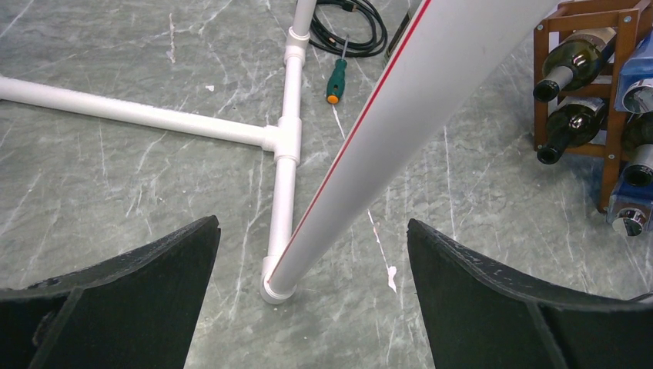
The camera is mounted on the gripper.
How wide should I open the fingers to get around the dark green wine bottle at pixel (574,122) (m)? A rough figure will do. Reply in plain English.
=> From the image, the width of the dark green wine bottle at pixel (574,122) is estimated at 0.07 meters.
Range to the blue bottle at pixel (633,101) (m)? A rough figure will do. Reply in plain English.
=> The blue bottle at pixel (633,101) lies at roughly 0.40 meters from the camera.
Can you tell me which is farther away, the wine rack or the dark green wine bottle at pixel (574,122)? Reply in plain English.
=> Measured from the camera, the farther of the wine rack and the dark green wine bottle at pixel (574,122) is the dark green wine bottle.
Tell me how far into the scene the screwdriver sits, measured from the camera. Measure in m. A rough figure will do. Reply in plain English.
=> The distance from the camera to the screwdriver comes out to 0.52 meters.
